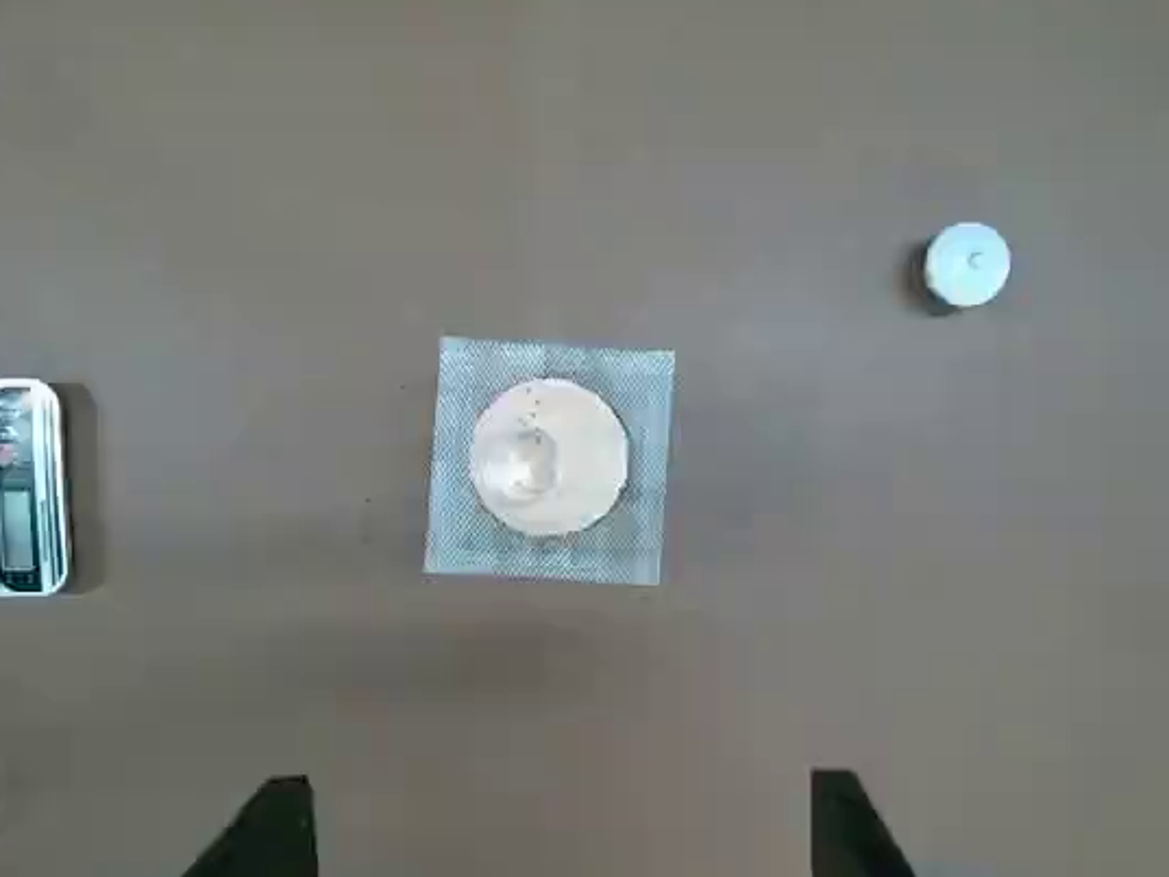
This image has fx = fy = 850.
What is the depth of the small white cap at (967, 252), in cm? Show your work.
Physical size ≈ 5.3 cm
Opposite edges: (967, 223), (967, 307)
Size in the image = 307 - 223 = 84 px
Depth = focal length · physical size / size in the image = 850 · 5.3 / 84 = 53.6 cm
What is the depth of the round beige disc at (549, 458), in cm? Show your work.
Physical size ≈ 8.1 cm
Opposite edges: (549, 379), (549, 534)
Size in the image = 534 - 379 = 155 px
Depth = focal length · physical size / size in the image = 850 · 8.1 / 155 = 44.4 cm
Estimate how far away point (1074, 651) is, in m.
0.566
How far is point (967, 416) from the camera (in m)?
0.561
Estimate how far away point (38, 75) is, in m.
0.573
